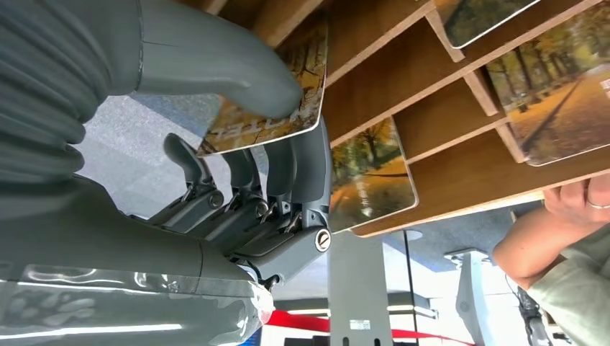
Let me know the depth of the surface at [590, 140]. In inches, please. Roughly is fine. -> 6 in
